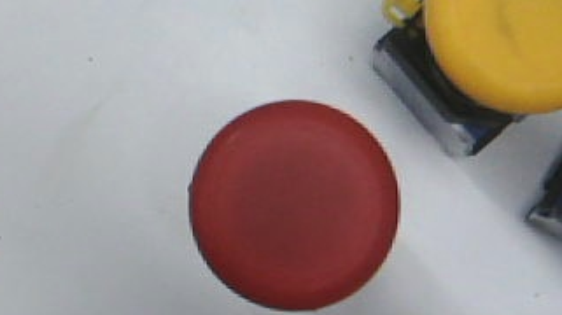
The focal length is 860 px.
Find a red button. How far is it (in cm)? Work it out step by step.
Location: (293, 191)
Edges: (191, 205), (398, 205)
Apparent span = 398 - 191 = 207 px
Actual span ≈ 3.7 cm
Distance from the camera = focal length × actual span / apparent span = 860 × 3.7 / 207 = 15.4 cm
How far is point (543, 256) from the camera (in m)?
0.229
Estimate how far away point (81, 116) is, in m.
0.227
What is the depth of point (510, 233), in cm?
22.9
